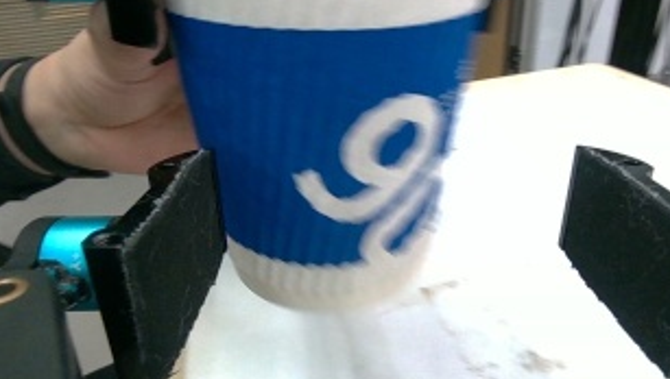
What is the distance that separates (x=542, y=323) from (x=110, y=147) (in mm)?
236

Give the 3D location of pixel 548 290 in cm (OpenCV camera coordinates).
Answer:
(12.6, 6.0, 27.3)

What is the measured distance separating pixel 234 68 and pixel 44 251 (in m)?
0.05

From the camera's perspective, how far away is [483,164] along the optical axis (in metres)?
0.42

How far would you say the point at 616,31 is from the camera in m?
1.30

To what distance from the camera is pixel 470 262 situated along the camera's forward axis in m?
0.30

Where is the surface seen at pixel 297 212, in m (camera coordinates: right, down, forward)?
(-0.008, 0.005, 0.105)

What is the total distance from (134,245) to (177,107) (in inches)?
5.82

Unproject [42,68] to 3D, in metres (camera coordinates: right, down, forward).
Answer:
(-0.130, -0.054, 0.216)

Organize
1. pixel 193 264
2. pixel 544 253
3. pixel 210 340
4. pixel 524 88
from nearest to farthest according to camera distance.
pixel 193 264
pixel 210 340
pixel 544 253
pixel 524 88

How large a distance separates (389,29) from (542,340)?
21.5 cm

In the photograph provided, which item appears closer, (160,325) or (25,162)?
(160,325)

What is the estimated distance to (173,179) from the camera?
3.49 inches

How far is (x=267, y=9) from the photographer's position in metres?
0.08

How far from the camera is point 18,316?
63mm

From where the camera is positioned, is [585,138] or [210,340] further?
[585,138]

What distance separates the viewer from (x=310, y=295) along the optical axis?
119 millimetres

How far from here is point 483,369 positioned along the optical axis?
0.755 ft

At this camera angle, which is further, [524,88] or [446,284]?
[524,88]

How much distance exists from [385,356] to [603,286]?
0.17m

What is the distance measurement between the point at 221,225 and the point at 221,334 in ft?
0.59

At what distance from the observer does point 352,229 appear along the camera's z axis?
0.11m

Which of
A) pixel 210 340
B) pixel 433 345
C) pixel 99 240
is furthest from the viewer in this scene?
pixel 210 340
